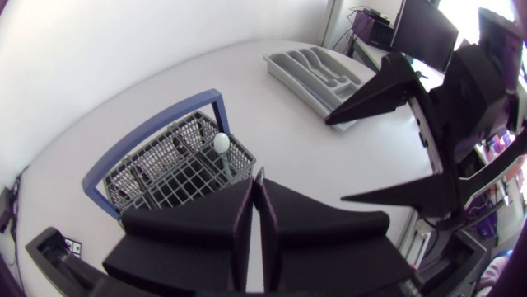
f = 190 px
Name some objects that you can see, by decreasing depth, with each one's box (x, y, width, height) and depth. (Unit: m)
- gray cutlery tray: [264, 47, 100, 84]; 0.560 m
- gray dishwasher cutlery basket: [82, 90, 173, 129]; 0.263 m
- white spoon: [213, 133, 19, 46]; 0.257 m

